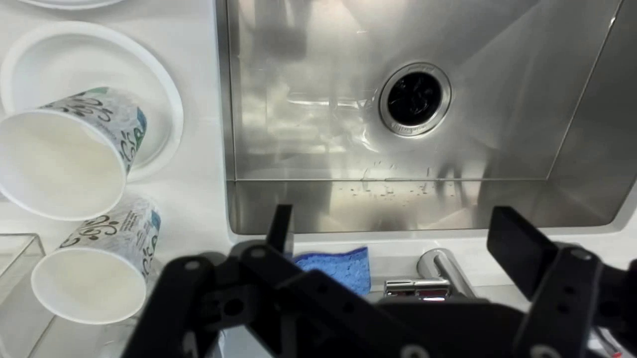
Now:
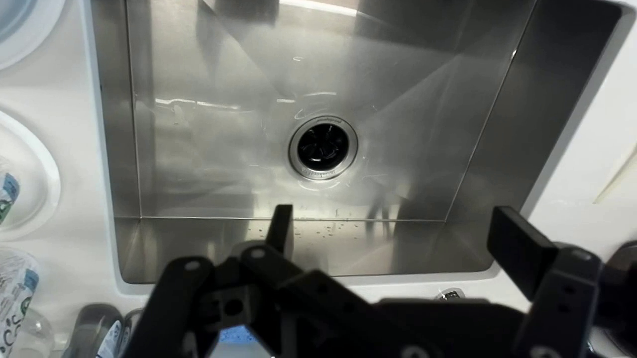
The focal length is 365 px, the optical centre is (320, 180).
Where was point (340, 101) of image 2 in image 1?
[432, 45]
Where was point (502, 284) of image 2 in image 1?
[629, 237]
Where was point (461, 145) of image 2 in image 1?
[565, 90]
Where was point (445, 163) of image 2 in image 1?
[547, 111]
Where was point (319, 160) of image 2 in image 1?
[410, 114]
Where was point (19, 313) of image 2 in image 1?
[150, 246]
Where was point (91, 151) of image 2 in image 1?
[210, 86]
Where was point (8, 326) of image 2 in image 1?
[145, 254]
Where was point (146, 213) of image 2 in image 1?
[239, 175]
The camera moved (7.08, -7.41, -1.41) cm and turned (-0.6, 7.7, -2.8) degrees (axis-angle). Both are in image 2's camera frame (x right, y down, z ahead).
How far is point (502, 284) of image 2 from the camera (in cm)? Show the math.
Match in image 1: (629, 237)
Lens distortion: small
With the camera's turn undone = (629, 237) rotated by (0.6, -7.7, 2.8) degrees = (550, 240)
Disparity in x = 550 - 502 = 48 px
Pixels from centre = 550 - 320 = 230 px
Depth = (focal length * move right - pixels from centre * move ahead) / disparity = (365 * 7.08 - 230 * (-1.41)) / 48 = (2584.2 - (-324.3)) / 48 = 2908.5 / 48 = 60.6 cm
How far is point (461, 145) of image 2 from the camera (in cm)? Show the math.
Match in image 1: (565, 90)
Lens distortion: small
With the camera's turn undone = (565, 90) rotated by (0.6, -7.7, 2.8) degrees = (504, 103)
Disparity in x = 504 - 461 = 43 px
Pixels from centre = 504 - 320 = 184 px
Depth = (focal length * move right - pixels from centre * move ahead) / disparity = (365 * 7.08 - 184 * (-1.41)) / 43 = (2584.2 - (-259.44)) / 43 = 2843.64 / 43 = 66.1 cm
